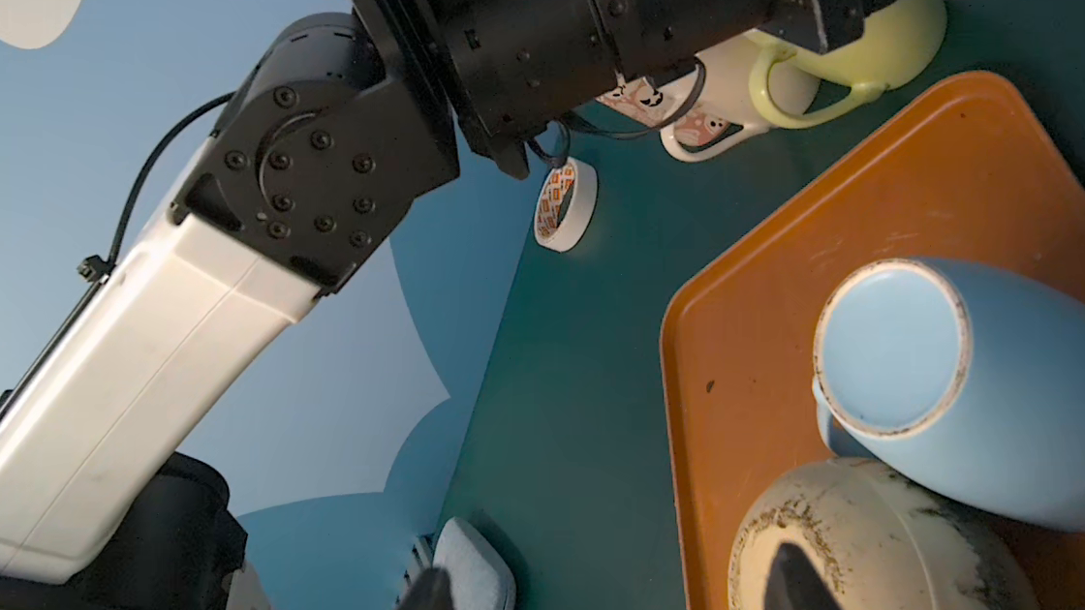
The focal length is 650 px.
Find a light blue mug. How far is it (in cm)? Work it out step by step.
Pixel: (999, 390)
Endpoints: (958, 500), (1037, 283)
Apparent size = √((1037 - 958)² + (500 - 283)²) = 231 px
Physical size ≈ 7.1 cm
Depth = focal length · physical size / apparent size = 650 · 7.1 / 231 = 20.0 cm
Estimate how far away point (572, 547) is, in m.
0.521
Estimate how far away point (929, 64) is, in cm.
36.4
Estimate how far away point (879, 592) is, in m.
0.215
